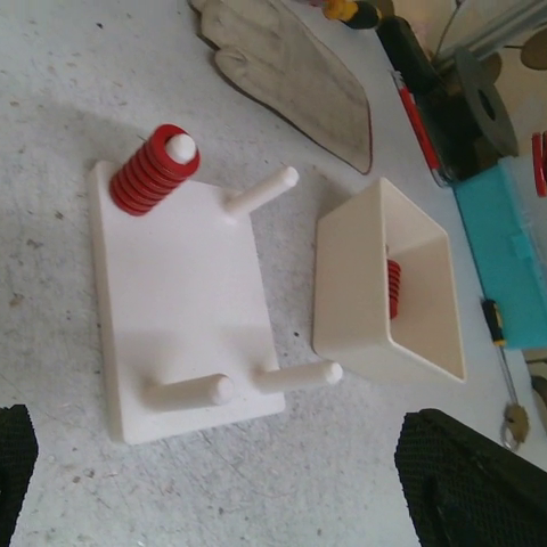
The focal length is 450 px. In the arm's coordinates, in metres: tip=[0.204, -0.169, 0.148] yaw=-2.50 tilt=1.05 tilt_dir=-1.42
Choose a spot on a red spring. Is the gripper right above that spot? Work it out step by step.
Red spring: pixel (150, 173)
Going straight down, the gripper lands at: (20, 456)
Gap right in the picture ≈ 0.024 m
Gap up in the picture ≈ 0.133 m
Picture right, in the arm's axes = (cos(yaw), sin(yaw)) = (cos(-2.50), sin(-2.50)) = (-0.801, -0.598)
Picture up, in the arm's axes = (-sin(yaw), cos(yaw)) = (0.598, -0.801)
Move = gap right · picture right + gap up · picture up = 0.024 · (-0.801, -0.598) + 0.133 · (0.598, -0.801) = (0.060, -0.121) m
Target = tip + move = (0.204, -0.169) + (0.060, -0.121) = (0.264, -0.290) m
Distance to move = √(0.060² + (-0.121)²) = 0.135 m
Lined up (within 0.02 m)? 0.135 ≥ 0.02, so no
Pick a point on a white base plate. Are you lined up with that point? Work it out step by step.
White base plate: pixel (184, 313)
Going straight down, the gripper lands at: (20, 456)
Gap right in the picture ≈ 0.075 m
Gap up in the picture ≈ 0.080 m
Picture right, in the arm's axes = (cos(yaw), sin(yaw)) = (cos(-2.50), sin(-2.50)) = (-0.801, -0.598)
Picture up, in the arm's axes = (-sin(yaw), cos(yaw)) = (0.598, -0.801)
Move = gap right · picture right + gap up · picture up = 0.075 · (-0.801, -0.598) + 0.080 · (0.598, -0.801) = (-0.012, -0.109) m
Target = tip + move = (0.204, -0.169) + (-0.012, -0.109) = (0.192, -0.278) m
Distance to move = √((-0.012)² + (-0.109)²) = 0.110 m
Lined up (within 0.02 m)? 0.110 ≥ 0.02, so no
